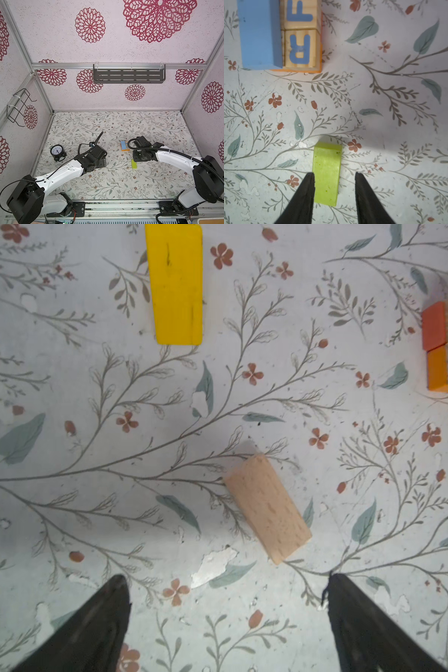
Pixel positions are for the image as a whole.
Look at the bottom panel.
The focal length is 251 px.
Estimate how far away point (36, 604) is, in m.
0.144
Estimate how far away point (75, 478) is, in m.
0.151
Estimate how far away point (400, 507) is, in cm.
18.5
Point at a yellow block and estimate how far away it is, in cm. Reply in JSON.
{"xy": [175, 282], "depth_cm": 14.3}
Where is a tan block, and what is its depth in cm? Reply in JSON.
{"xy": [266, 508], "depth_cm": 15.4}
